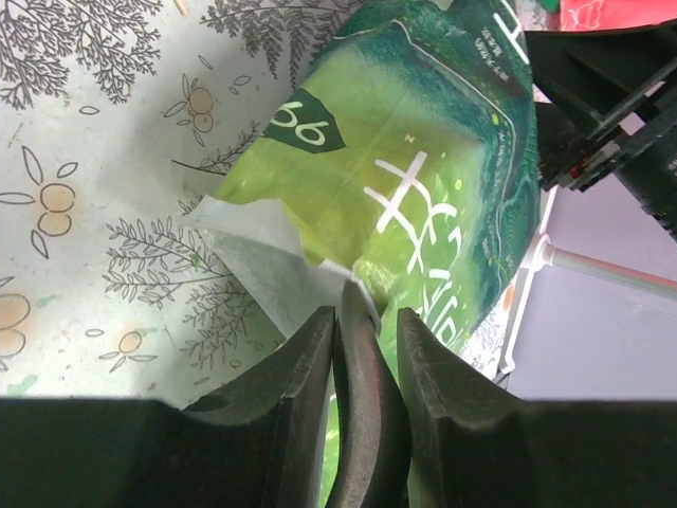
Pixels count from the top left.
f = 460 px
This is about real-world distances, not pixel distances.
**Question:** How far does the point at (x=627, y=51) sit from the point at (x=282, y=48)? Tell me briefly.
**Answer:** Looks like 18.8 centimeters.

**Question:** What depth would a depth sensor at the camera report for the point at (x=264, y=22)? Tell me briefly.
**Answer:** Roughly 18.9 centimeters.

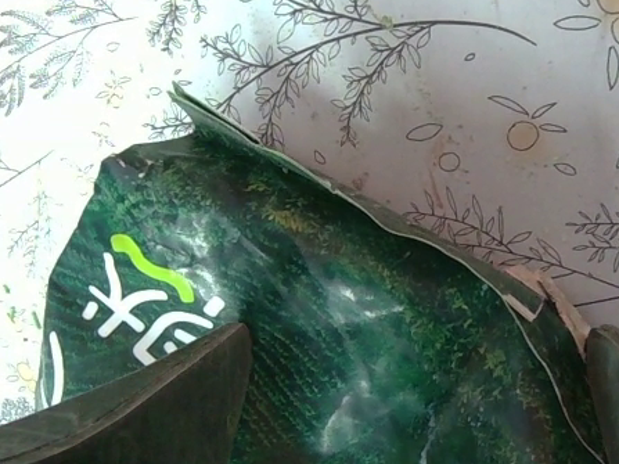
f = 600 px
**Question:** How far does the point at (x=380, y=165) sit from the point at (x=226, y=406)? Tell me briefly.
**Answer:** Looks like 8.4 centimeters.

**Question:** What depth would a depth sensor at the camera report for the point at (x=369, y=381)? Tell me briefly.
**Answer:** Roughly 13.4 centimeters.

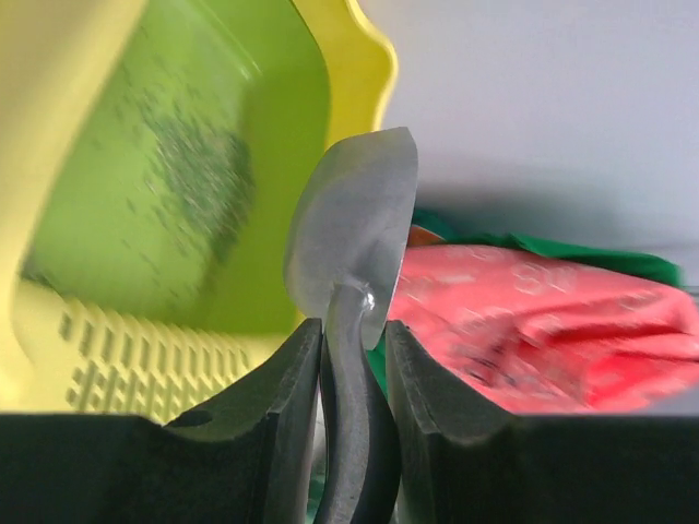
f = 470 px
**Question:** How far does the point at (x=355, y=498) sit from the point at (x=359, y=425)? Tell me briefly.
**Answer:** Looks like 1.6 centimeters.

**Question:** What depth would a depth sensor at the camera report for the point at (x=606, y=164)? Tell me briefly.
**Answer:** Roughly 52.9 centimeters.

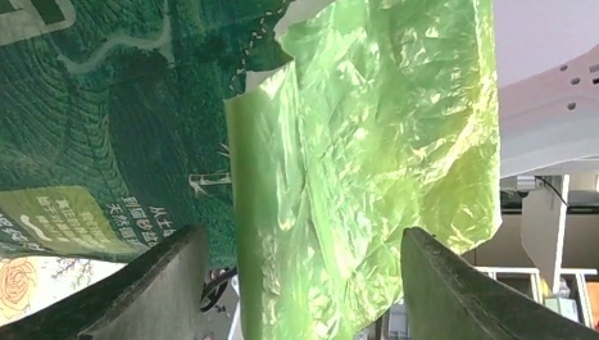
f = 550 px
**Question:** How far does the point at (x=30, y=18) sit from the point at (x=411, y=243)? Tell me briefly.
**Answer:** Looks like 12.1 centimeters.

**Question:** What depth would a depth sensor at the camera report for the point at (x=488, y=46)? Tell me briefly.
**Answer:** Roughly 16.2 centimeters.

